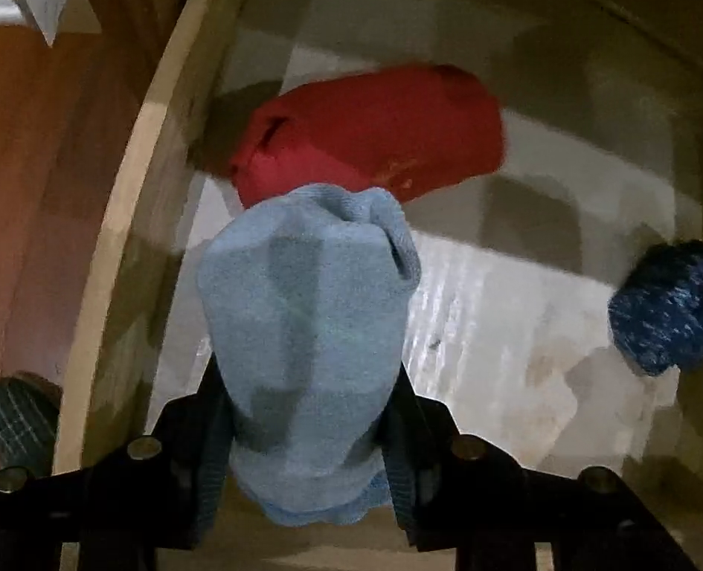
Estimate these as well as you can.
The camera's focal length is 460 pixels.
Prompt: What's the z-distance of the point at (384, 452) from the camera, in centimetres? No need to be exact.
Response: 11 centimetres

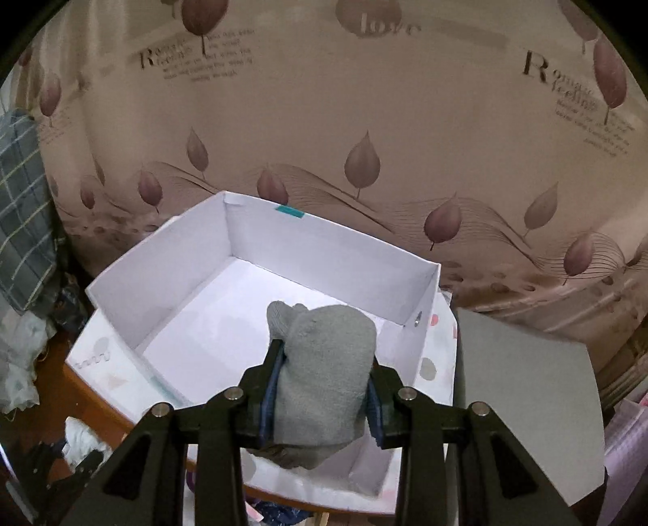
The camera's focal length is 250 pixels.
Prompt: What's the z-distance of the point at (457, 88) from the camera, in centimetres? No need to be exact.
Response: 20 centimetres

